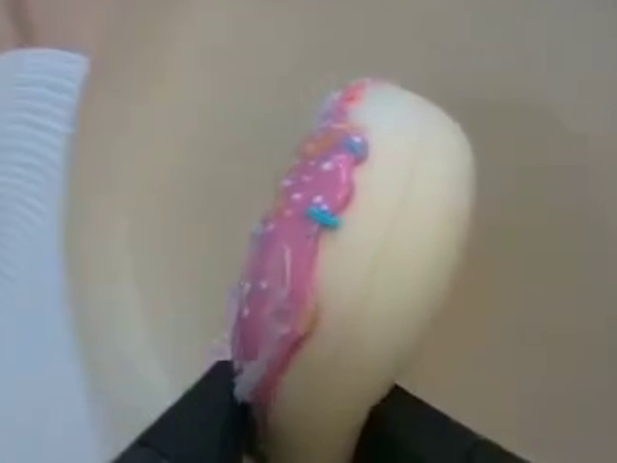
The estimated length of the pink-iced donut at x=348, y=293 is 5.6 centimeters.
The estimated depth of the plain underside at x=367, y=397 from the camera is 8.5 centimeters.
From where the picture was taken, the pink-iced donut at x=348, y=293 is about 8.1 centimeters away.
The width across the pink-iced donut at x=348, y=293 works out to 2.6 centimeters.
